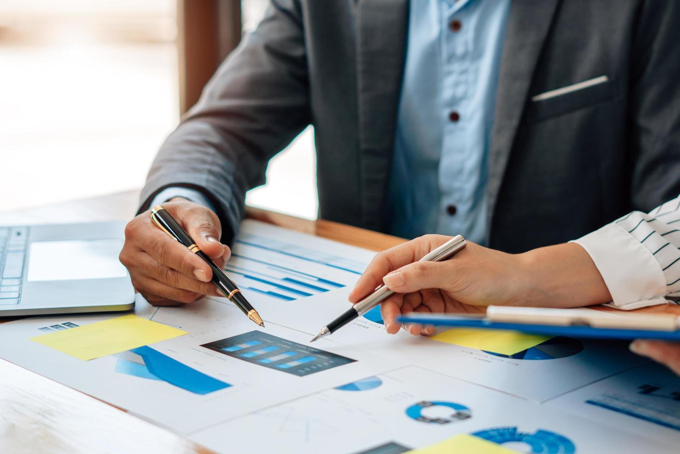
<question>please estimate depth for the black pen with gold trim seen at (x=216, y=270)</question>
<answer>30.5 inches.</answer>
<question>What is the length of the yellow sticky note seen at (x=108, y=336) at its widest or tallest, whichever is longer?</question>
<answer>4.1 inches.</answer>
